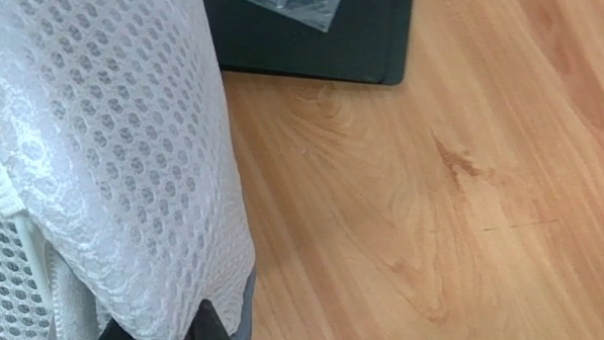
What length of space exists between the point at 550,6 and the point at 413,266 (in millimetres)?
128

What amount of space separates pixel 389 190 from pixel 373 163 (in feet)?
0.046

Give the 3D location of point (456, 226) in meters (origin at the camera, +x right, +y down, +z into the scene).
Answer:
(0.067, 0.026, 0.307)

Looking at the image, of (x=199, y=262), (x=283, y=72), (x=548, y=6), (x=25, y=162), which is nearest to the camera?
(x=25, y=162)

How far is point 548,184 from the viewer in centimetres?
31.2

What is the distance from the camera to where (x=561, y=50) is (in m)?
0.317

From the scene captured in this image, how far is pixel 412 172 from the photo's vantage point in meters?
0.306

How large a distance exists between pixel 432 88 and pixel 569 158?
67 mm

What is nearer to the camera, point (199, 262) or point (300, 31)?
point (199, 262)

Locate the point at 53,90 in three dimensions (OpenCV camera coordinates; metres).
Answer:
(-0.038, -0.012, 0.095)

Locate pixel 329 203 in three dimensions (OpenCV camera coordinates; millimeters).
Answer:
(11, 16, 302)

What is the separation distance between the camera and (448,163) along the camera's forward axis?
0.308 metres

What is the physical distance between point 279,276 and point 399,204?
2.44 inches

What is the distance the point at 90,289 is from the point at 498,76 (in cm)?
24.6

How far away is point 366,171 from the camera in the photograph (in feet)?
0.999

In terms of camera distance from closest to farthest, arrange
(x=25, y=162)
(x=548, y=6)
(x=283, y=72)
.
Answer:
(x=25, y=162) < (x=283, y=72) < (x=548, y=6)

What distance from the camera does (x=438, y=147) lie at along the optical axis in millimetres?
308

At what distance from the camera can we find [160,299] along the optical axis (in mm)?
102

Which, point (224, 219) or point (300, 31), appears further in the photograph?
point (300, 31)

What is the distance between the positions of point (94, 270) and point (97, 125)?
0.023 m

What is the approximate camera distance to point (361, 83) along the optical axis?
30.2 centimetres

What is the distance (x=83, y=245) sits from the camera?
0.093 m

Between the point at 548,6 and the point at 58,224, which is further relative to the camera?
the point at 548,6
